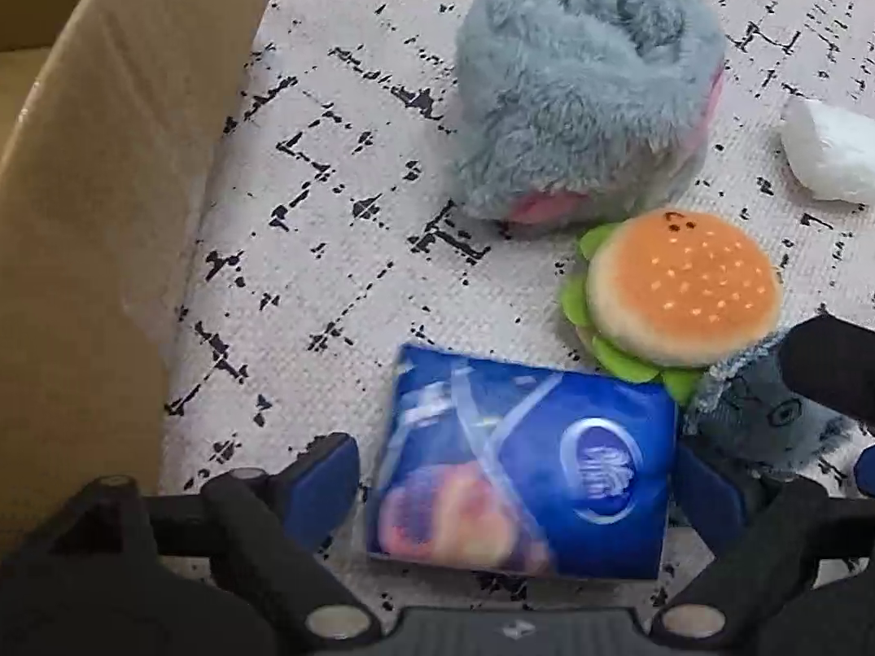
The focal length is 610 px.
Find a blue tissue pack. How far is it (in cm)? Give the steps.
Location: (523, 462)
Opposite edges: (506, 574), (540, 366)
Apparent size = √((540 − 506)² + (574 − 366)²) = 211 px
Actual size ≈ 5.0 cm
Depth = focal length × actual size ÷ apparent size = 610 × 5.0 ÷ 211 = 14.5 cm
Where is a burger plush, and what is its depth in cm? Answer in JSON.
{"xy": [682, 291], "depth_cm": 15.4}
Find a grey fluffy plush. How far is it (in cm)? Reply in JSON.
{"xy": [588, 84], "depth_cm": 14.8}
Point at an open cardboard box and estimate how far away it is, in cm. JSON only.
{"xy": [84, 181], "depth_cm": 9.0}
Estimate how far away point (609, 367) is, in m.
0.156
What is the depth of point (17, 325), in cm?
7.2
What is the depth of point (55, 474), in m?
0.080
